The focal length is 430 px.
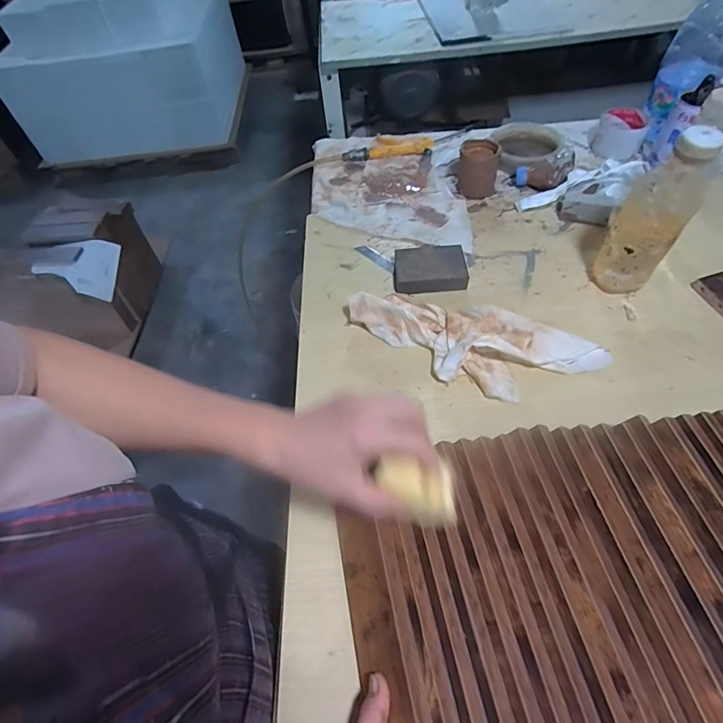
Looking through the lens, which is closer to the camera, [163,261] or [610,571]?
[610,571]

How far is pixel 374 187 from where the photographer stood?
2.524 feet

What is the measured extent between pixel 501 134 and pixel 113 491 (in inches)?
34.58

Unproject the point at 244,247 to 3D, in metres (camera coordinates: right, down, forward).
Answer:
(-0.559, -0.547, 2.065)

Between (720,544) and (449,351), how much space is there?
1.001 ft

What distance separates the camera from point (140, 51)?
81.11 inches

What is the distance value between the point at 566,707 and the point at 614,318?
1.453ft

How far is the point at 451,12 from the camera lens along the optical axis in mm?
1172

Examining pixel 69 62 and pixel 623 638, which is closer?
pixel 623 638

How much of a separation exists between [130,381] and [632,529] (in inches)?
16.97

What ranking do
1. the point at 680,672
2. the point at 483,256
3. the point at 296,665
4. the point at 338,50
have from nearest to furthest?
the point at 680,672, the point at 296,665, the point at 483,256, the point at 338,50

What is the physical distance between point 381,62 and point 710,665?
4.164 feet

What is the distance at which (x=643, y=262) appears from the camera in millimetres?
529

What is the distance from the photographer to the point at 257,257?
202.3 cm

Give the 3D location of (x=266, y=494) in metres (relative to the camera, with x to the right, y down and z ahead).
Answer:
(-0.245, 0.342, 1.109)

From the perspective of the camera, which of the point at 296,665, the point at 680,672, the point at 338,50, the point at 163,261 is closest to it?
the point at 680,672

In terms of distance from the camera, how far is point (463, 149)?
71.6cm

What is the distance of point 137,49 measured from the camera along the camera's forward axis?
6.751 ft

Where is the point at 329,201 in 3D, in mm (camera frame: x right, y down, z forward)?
(-56, -283, 761)

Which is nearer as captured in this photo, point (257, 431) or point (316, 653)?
point (257, 431)

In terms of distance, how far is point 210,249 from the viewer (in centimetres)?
207.1

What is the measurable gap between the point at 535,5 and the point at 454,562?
1.470 metres

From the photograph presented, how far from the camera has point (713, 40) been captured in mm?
699
